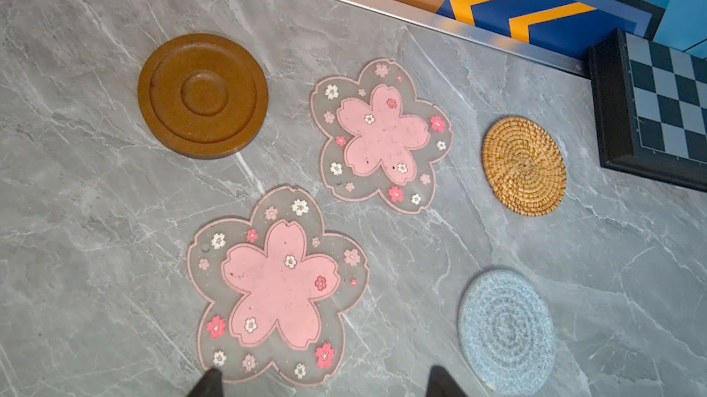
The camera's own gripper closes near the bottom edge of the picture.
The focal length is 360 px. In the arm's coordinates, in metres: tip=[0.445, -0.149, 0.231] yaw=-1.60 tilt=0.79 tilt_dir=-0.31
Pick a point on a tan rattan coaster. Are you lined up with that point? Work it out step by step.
Tan rattan coaster: at (524, 166)
Where the gripper would land, going straight down: (251, 329)
Offset right in the picture ~ 0.287 m
Offset up in the picture ~ 0.149 m
Picture right, in the arm's axes = (cos(yaw), sin(yaw)) = (cos(-1.60), sin(-1.60)) = (-0.029, -1.000)
Picture up, in the arm's axes = (-sin(yaw), cos(yaw)) = (1.000, -0.029)
Move = offset right * picture right + offset up * picture up = 0.287 * (-0.029, -1.000) + 0.149 * (1.000, -0.029) = (0.141, -0.291) m
New position = tip + move = (0.445, -0.149) + (0.141, -0.291) = (0.586, -0.440) m
Length of the move = sqrt(0.141**2 + (-0.291)**2) = 0.323 m
Lined up (within 0.02 m)? 0.323 >= 0.02, so no
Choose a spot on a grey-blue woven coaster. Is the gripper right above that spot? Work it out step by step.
Grey-blue woven coaster: at (506, 330)
Where the gripper would land, going straight down: (251, 329)
Offset right in the picture ~ 0.239 m
Offset up in the picture ~ -0.007 m
Picture right, in the arm's axes = (cos(yaw), sin(yaw)) = (cos(-1.60), sin(-1.60)) = (-0.029, -1.000)
Picture up, in the arm's axes = (-sin(yaw), cos(yaw)) = (1.000, -0.029)
Move = offset right * picture right + offset up * picture up = 0.239 * (-0.029, -1.000) + (-0.007) * (1.000, -0.029) = (-0.014, -0.239) m
New position = tip + move = (0.445, -0.149) + (-0.014, -0.239) = (0.431, -0.388) m
Length of the move = sqrt((-0.014)**2 + (-0.239)**2) = 0.239 m
Lined up (within 0.02 m)? 0.239 >= 0.02, so no
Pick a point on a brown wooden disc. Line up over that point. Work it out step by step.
Brown wooden disc: at (201, 94)
Where the gripper would land, going straight down: (251, 329)
Offset right in the picture ~ -0.053 m
Offset up in the picture ~ 0.185 m
Picture right, in the arm's axes = (cos(yaw), sin(yaw)) = (cos(-1.60), sin(-1.60)) = (-0.029, -1.000)
Picture up, in the arm's axes = (-sin(yaw), cos(yaw)) = (1.000, -0.029)
Move = offset right * picture right + offset up * picture up = -0.053 * (-0.029, -1.000) + 0.185 * (1.000, -0.029) = (0.187, 0.048) m
New position = tip + move = (0.445, -0.149) + (0.187, 0.048) = (0.632, -0.101) m
Length of the move = sqrt(0.187**2 + 0.048**2) = 0.193 m
Lined up before the move (within 0.02 m)? 0.193 >= 0.02, so no
